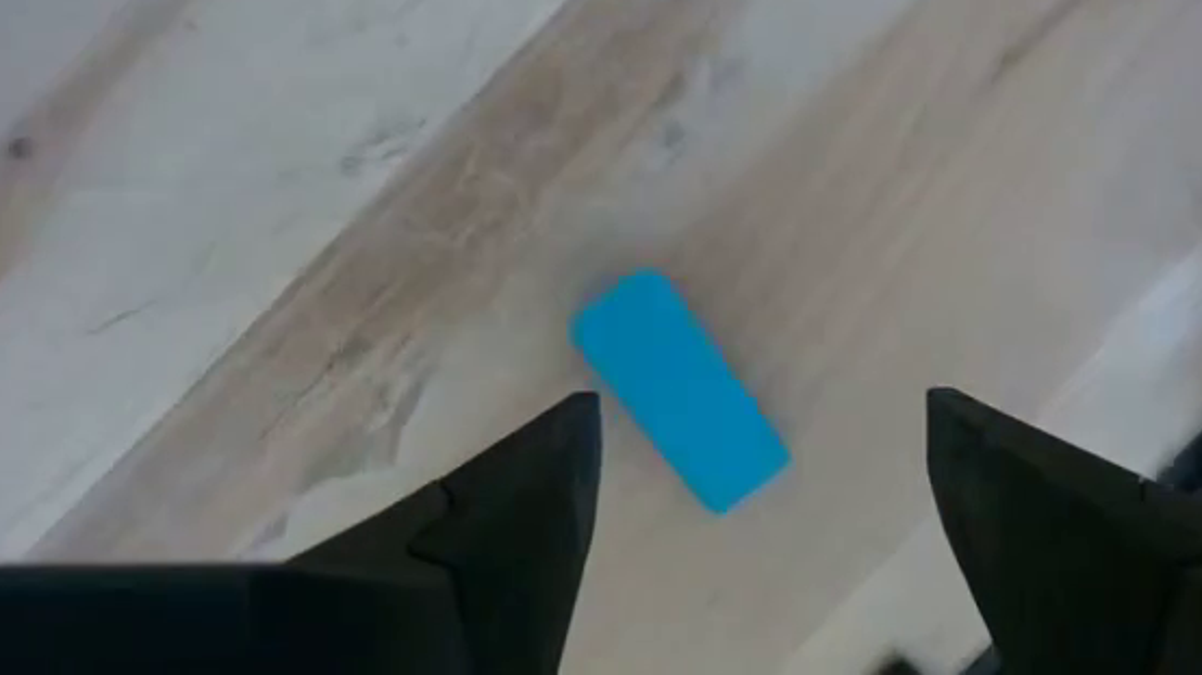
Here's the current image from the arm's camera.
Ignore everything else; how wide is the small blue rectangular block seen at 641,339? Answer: 2.3 centimetres
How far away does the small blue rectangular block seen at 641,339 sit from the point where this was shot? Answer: 15.1 centimetres
